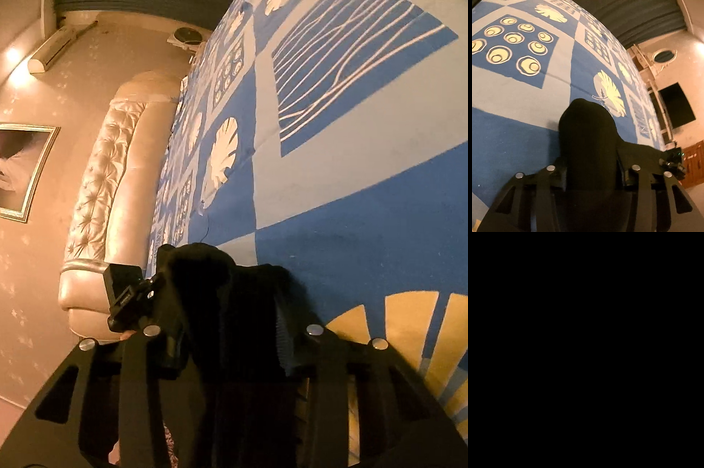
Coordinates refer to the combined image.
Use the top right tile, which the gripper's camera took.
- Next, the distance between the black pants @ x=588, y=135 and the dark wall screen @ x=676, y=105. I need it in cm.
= 210.5
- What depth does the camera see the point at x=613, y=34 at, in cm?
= 222.4
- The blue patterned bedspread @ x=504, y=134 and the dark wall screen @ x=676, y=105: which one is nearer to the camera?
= blue patterned bedspread
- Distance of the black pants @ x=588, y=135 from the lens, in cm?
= 9.7
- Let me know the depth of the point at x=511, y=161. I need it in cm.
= 6.8
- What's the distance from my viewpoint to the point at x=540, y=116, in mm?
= 105
